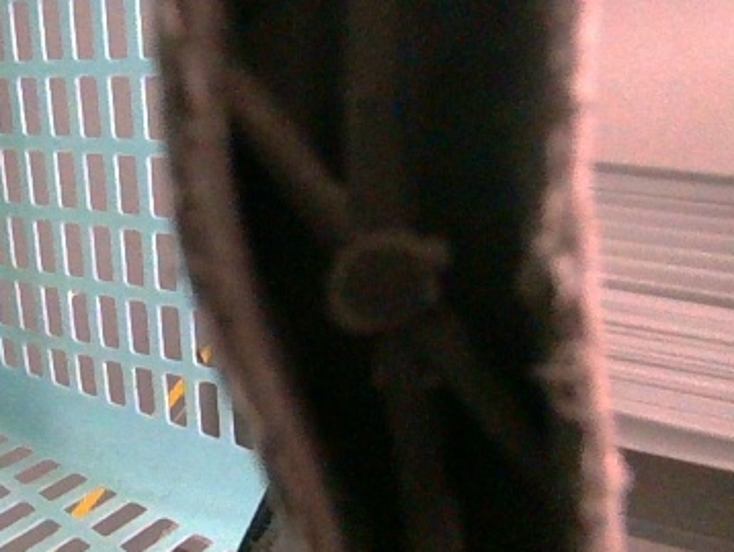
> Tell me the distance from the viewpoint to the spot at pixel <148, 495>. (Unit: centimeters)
29.4 centimeters.
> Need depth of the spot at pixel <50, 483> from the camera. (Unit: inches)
11.8 inches.
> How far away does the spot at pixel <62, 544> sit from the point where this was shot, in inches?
10.6 inches.
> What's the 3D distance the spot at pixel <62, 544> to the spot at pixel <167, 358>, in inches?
2.9 inches.
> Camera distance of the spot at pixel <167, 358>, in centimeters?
29.1 centimeters.
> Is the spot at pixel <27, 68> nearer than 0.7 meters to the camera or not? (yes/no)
Yes.
